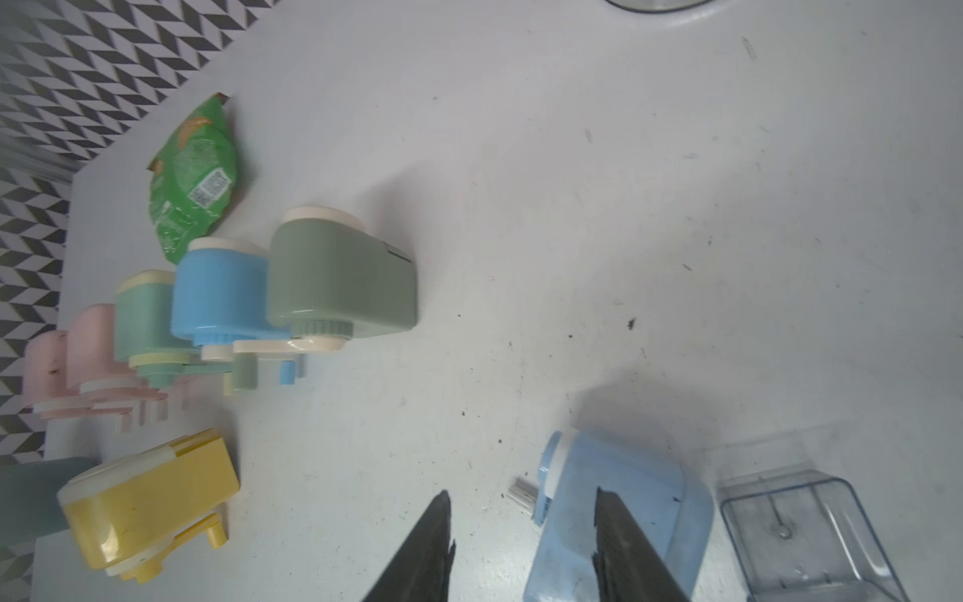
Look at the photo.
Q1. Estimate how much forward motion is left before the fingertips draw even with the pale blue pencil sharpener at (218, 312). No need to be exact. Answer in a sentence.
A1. The pale blue pencil sharpener at (218, 312) lies ahead of the gripper tips, along the gripper axis, by 14 cm.

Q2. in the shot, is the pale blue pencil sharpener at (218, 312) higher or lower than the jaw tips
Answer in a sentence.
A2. In the shot, the pale blue pencil sharpener at (218, 312) appears higher than the jaw tips.

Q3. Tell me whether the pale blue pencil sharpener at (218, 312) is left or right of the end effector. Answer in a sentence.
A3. Horizontally, the pale blue pencil sharpener at (218, 312) is offset from the gripper to the left.

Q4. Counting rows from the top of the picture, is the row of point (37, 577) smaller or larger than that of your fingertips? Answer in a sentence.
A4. The row number is larger for point (37, 577).

